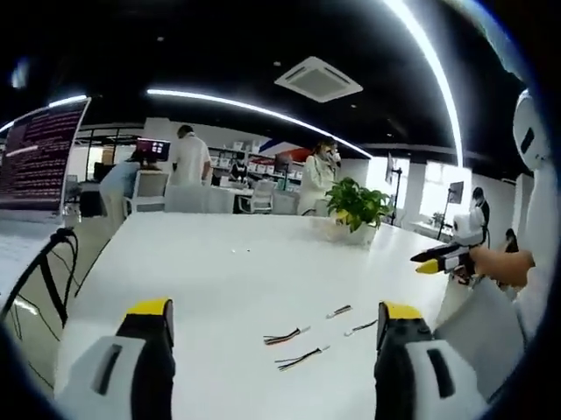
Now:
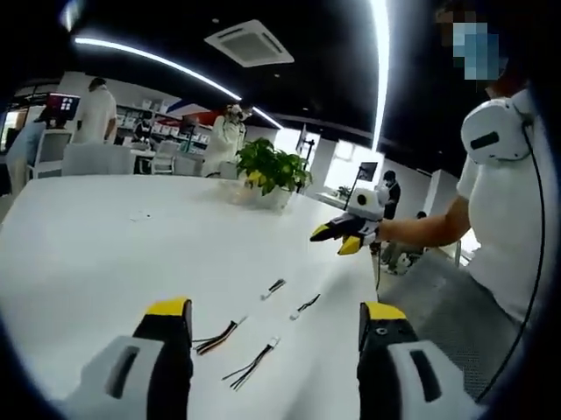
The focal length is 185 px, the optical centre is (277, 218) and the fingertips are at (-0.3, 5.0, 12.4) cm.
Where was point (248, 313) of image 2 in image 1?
[311, 326]
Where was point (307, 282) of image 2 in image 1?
[372, 309]
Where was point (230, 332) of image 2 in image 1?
[294, 335]
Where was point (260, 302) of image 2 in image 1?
[325, 319]
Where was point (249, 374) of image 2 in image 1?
[295, 364]
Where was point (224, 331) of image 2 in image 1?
[290, 333]
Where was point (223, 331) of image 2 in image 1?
[289, 333]
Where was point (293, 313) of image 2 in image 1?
[347, 331]
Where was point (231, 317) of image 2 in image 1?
[298, 326]
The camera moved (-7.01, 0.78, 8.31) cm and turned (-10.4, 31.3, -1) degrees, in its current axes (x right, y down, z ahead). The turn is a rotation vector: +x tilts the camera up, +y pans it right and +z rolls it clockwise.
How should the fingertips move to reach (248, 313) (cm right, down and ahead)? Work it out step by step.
In image 1: (311, 326)
Lens distortion: too large to triangulate
Estimated depth ≈ 23.6 cm
Right of the camera ≈ -4.2 cm
Down from the camera ≈ 13.6 cm
Offset = (right, down, depth) - fingertips = (-4.2, 13.6, 23.6) - (-0.3, 5.0, 12.4) = (-3.9, 8.6, 11.2) cm
Between the fingers? no
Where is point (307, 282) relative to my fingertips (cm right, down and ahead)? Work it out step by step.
In image 1: (372, 309)
Lens distortion: too large to triangulate
Estimated depth ≈ 36.6 cm
Right of the camera ≈ 6.2 cm
Down from the camera ≈ 13.3 cm
Offset = (right, down, depth) - fingertips = (6.2, 13.3, 36.6) - (-0.3, 5.0, 12.4) = (6.5, 8.3, 24.2) cm
Between the fingers? no
